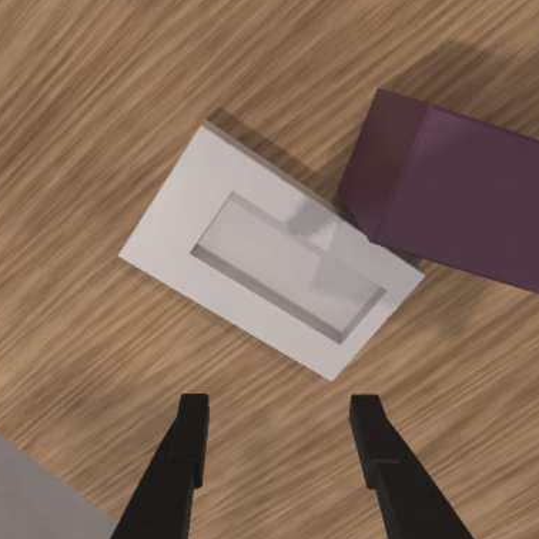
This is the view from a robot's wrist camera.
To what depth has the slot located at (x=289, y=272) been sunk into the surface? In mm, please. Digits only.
7
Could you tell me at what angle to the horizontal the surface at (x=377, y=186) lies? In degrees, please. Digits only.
90
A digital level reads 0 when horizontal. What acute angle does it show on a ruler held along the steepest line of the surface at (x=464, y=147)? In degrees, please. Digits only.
0
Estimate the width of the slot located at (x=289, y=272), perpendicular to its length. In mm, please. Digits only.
31
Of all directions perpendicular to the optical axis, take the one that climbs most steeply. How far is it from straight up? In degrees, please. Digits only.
65
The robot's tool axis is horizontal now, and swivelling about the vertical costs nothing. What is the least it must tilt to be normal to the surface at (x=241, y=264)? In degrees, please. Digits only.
90
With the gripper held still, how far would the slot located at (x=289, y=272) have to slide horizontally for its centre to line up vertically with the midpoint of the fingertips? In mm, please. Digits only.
9
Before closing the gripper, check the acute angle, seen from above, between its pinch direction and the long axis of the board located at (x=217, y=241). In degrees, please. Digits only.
34
